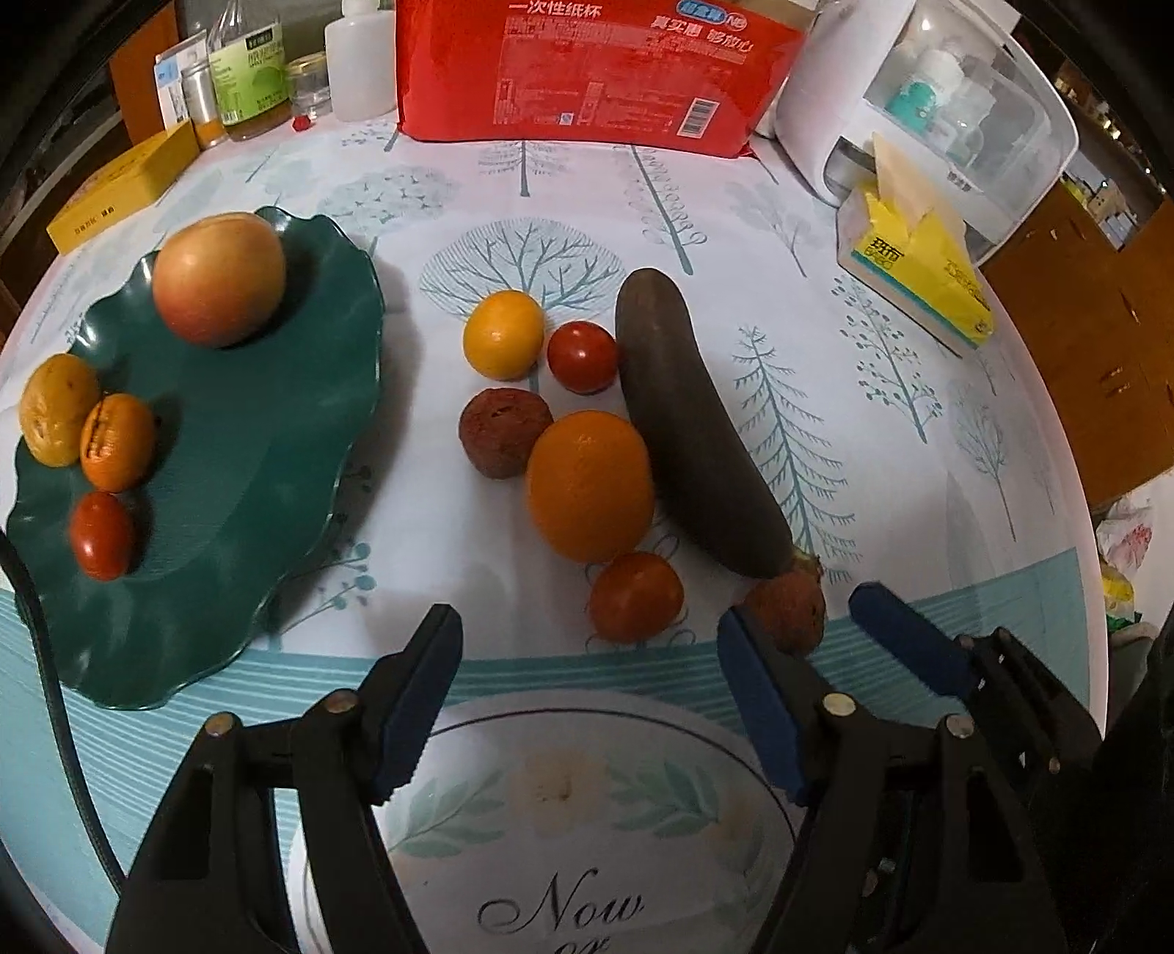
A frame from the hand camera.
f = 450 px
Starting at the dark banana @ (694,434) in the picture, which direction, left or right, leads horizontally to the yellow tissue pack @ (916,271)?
Right
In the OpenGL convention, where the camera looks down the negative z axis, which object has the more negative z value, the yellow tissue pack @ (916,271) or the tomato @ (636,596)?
The yellow tissue pack
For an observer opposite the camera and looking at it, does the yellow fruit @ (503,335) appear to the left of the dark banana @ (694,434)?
No
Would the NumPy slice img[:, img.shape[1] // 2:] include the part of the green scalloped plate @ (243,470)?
No
